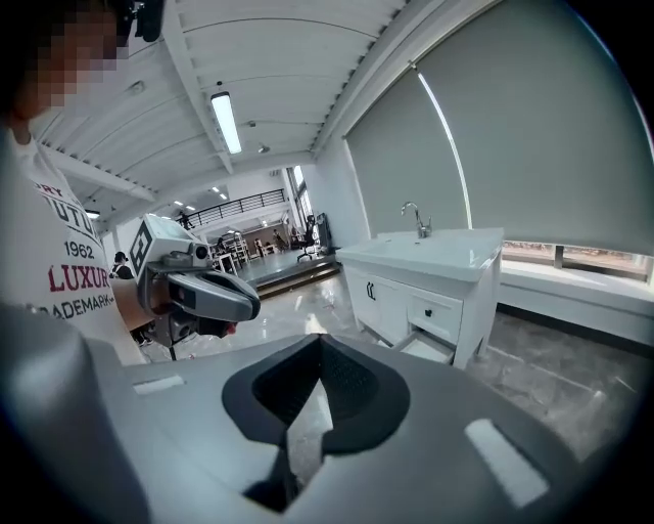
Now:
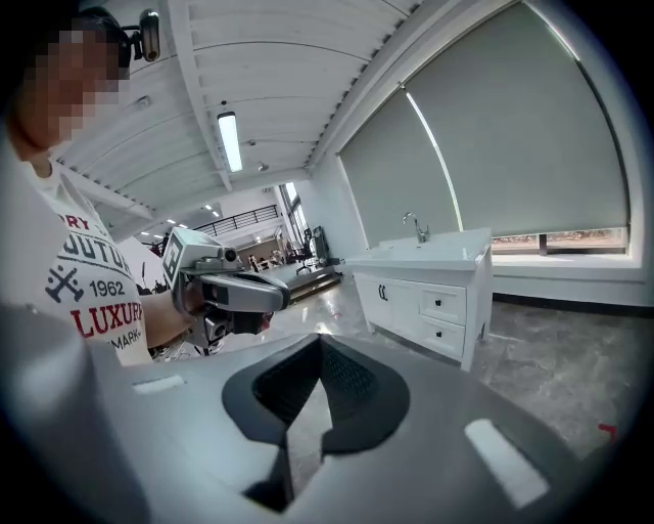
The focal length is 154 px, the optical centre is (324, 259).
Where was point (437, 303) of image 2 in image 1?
[427, 313]
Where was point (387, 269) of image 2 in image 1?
[379, 266]
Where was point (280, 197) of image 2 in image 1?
[287, 180]
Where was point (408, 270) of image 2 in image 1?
[398, 270]
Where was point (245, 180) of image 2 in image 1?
[247, 163]
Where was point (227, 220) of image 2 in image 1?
[233, 203]
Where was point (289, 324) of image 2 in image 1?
[281, 313]
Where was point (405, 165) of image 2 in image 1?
[413, 151]
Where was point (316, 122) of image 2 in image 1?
[320, 102]
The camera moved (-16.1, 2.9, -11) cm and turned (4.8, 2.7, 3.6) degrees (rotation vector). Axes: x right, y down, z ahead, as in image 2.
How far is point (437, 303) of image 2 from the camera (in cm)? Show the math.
Same point in image 1: (427, 313)
Lens distortion: too large to triangulate
Estimated depth ≈ 73.6 cm
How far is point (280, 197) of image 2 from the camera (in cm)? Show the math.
Same point in image 1: (287, 180)
Lens distortion: too large to triangulate
Estimated depth ≈ 453.4 cm
